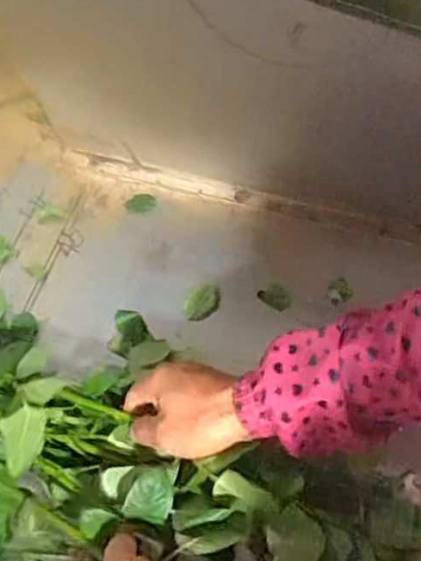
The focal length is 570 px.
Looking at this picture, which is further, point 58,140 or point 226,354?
point 58,140

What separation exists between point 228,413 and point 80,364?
0.744 feet

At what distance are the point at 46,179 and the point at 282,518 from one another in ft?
1.523

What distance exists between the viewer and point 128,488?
0.505 metres

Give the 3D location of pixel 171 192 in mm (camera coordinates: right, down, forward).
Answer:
(-46, -110, 696)

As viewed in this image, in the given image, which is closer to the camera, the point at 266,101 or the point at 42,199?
the point at 266,101

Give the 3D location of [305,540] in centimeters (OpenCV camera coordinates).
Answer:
(7.5, 19.2, 46.9)

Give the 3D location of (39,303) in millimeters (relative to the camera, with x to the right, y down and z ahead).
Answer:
(-187, 20, 668)

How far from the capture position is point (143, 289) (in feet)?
2.197

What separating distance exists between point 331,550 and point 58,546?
21.3 centimetres

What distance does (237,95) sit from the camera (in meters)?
0.581

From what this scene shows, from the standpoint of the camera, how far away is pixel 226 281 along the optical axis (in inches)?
26.16

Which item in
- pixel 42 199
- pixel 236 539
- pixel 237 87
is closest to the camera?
pixel 236 539

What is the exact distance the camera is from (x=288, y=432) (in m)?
0.436

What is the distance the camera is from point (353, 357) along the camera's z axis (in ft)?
1.378

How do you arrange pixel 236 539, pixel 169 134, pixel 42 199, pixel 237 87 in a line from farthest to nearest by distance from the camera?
pixel 42 199 > pixel 169 134 > pixel 237 87 > pixel 236 539

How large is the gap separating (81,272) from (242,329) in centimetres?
19.6

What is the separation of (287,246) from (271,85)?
0.646ft

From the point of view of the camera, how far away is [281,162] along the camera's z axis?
25.16 inches

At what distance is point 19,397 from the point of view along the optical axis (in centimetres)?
53.1

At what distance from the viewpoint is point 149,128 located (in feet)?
2.076

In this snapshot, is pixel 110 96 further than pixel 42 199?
No

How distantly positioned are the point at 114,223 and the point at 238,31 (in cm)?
28.1
